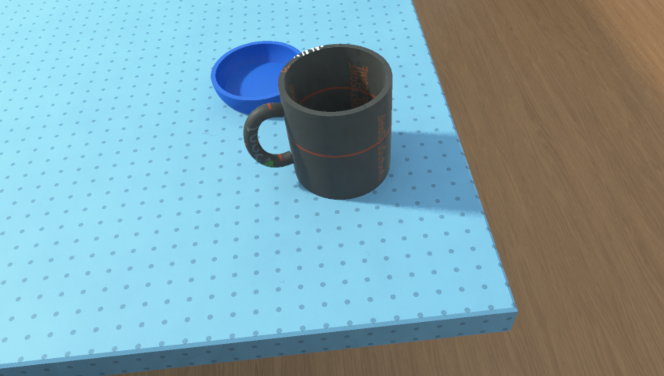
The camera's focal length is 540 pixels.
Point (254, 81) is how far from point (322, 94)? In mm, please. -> 104
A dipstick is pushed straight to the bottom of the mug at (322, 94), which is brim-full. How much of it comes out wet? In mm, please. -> 75
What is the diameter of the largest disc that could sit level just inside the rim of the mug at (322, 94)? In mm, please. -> 67
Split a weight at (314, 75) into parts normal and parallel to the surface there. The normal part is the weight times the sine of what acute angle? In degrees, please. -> 0
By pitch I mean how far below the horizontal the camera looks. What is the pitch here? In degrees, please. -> 49
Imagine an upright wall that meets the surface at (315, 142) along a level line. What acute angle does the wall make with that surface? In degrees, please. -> 0
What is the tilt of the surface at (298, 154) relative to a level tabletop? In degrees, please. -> 89
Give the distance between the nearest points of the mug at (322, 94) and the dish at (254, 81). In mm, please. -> 40
